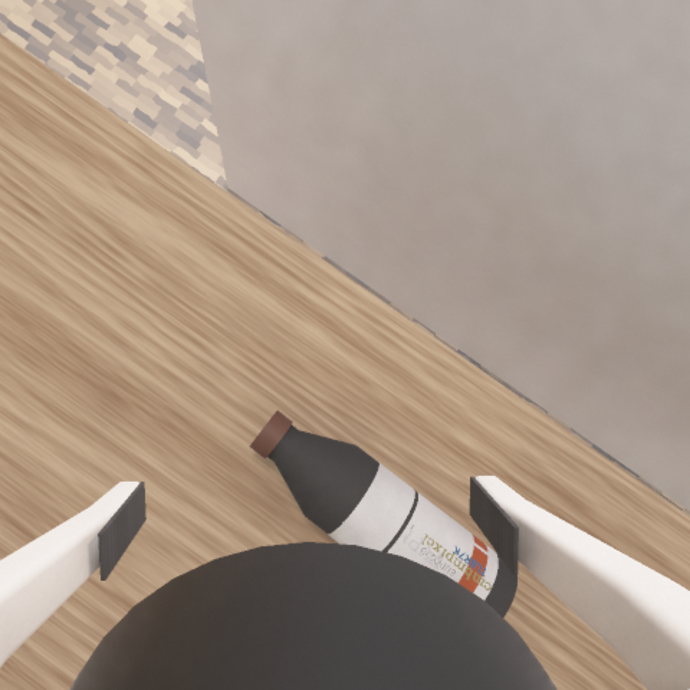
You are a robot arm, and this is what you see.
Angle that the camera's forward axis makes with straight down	10 degrees
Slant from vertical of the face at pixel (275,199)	0 degrees
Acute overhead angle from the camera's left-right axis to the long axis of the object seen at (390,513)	37 degrees
